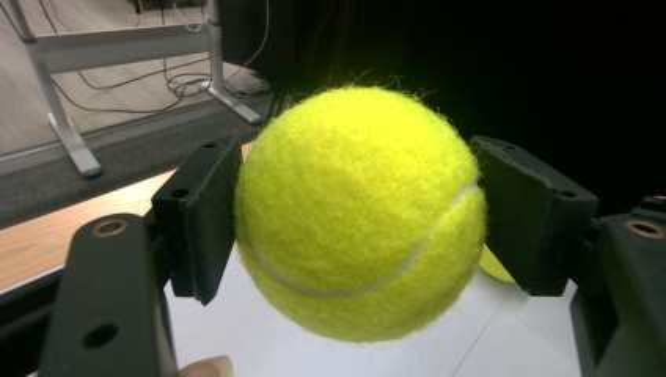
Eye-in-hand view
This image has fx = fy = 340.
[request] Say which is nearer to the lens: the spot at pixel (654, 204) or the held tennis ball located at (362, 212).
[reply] The held tennis ball located at (362, 212).
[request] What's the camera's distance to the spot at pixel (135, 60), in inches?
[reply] 59.5 in.
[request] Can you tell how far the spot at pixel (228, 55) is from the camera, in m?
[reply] 1.961 m.
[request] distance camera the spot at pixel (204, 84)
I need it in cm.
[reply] 207.0 cm.
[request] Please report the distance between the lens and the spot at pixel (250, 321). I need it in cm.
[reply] 29.2 cm.
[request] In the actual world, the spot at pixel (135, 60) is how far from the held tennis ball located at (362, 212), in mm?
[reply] 1782 mm.
